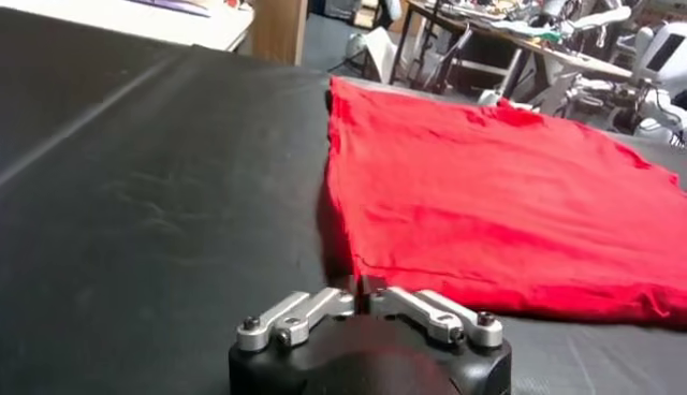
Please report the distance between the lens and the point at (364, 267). 25.2 cm
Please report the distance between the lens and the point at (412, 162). 37.5 cm
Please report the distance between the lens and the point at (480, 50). 363.7 cm
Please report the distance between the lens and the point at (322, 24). 509.0 cm
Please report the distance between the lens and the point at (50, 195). 22.5 cm
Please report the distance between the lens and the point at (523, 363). 20.5 cm
